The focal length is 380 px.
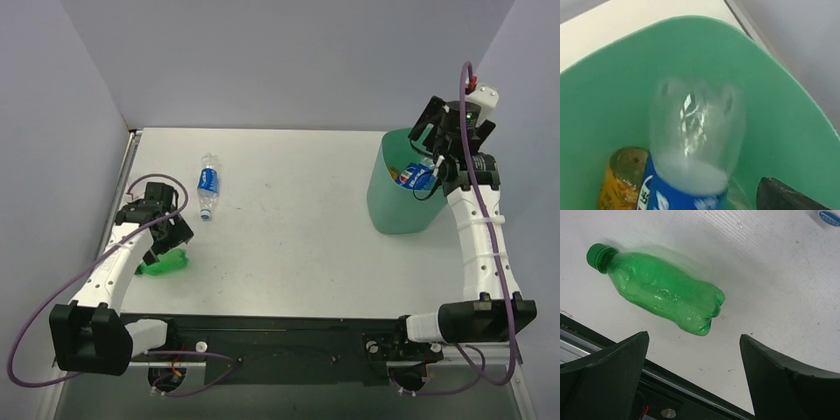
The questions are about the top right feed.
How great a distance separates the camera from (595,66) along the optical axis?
266 millimetres

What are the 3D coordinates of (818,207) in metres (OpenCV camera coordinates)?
(0.034, 0.029, 0.111)

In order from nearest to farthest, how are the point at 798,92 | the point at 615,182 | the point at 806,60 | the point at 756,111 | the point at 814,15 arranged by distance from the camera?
the point at 798,92 → the point at 756,111 → the point at 615,182 → the point at 814,15 → the point at 806,60

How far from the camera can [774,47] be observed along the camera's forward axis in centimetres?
60.4

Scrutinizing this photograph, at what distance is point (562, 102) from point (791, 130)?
0.538 feet

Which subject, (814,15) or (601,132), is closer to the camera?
(601,132)

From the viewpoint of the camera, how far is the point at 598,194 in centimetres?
39.2

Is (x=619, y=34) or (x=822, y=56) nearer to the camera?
(x=822, y=56)

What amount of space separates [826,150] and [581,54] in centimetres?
40.7

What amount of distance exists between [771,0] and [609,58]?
1.143 feet

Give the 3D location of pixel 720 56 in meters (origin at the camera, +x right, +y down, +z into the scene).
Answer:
(0.014, -0.035, 0.288)

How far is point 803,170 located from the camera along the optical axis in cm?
27.6

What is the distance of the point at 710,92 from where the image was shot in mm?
313

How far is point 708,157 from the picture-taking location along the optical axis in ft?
1.007

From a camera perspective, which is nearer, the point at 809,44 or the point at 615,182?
the point at 615,182

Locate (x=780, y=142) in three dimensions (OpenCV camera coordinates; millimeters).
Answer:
(59, 28, 292)

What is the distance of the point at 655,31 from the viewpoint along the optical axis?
0.881 feet

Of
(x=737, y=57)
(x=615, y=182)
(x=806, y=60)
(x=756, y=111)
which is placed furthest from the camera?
(x=806, y=60)

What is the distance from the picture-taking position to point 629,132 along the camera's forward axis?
0.371m

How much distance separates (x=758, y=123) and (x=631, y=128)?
0.415 feet

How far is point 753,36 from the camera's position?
58.8 cm

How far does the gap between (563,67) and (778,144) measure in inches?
14.34

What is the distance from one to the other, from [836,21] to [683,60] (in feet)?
0.747
